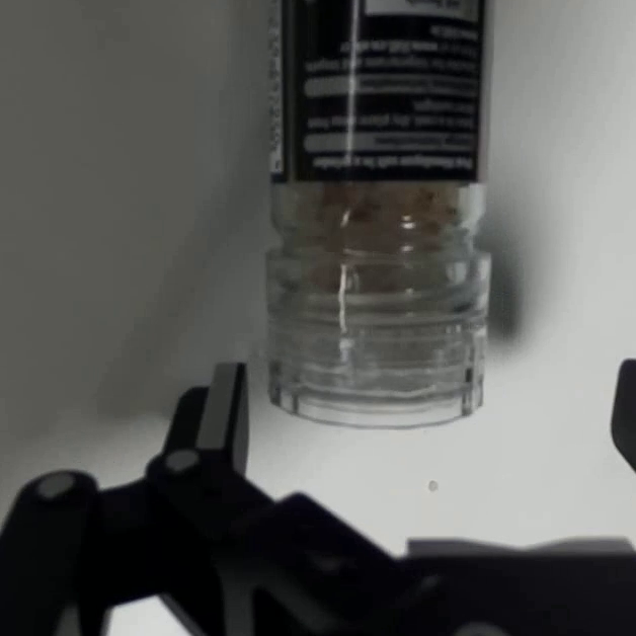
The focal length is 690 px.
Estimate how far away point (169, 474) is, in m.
0.110
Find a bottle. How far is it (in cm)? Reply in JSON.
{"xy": [377, 264], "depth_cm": 12.1}
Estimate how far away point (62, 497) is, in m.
0.106
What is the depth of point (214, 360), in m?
0.153
